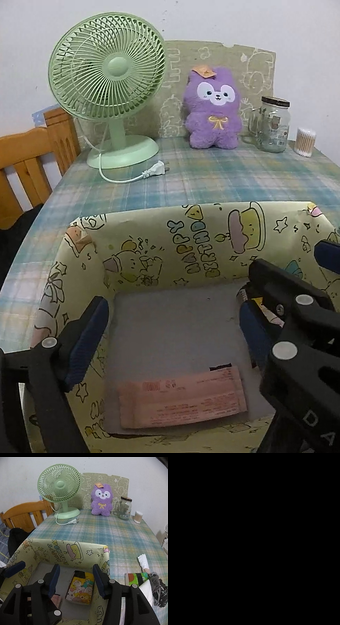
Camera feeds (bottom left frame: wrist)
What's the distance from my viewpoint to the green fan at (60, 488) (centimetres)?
29.9 cm.
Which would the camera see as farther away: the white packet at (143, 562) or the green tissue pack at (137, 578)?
The white packet.
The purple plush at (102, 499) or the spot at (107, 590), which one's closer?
The spot at (107, 590).
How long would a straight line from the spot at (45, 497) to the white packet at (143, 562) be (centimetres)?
49.5 cm.
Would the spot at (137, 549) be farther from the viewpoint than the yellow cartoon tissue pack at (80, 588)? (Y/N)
Y.
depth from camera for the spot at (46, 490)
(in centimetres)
29.4 cm.
